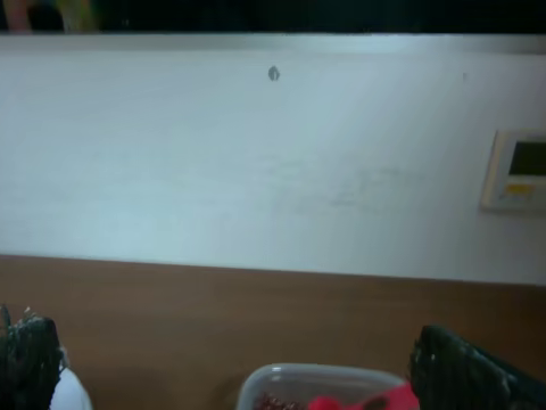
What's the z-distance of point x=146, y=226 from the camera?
about 64.7 cm
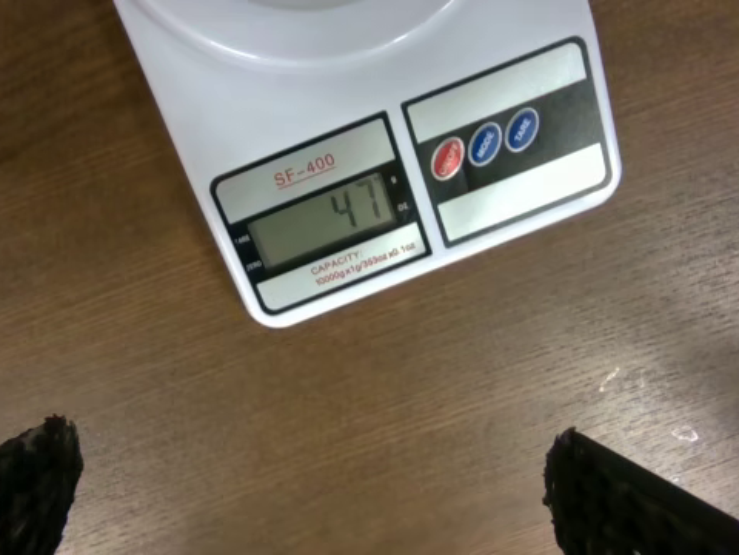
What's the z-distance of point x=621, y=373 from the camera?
about 22.8 cm
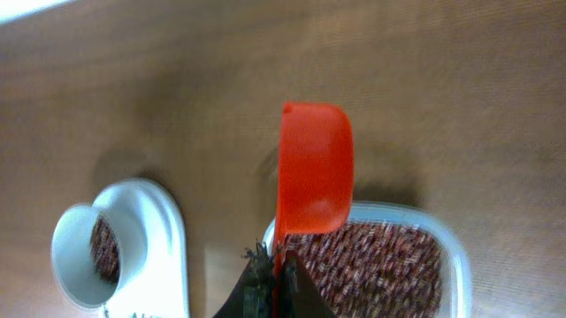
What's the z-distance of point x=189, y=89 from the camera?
about 38.1 cm
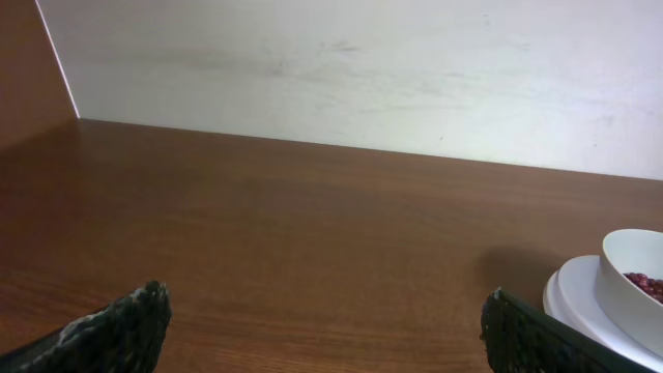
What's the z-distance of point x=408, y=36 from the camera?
about 53.8 cm
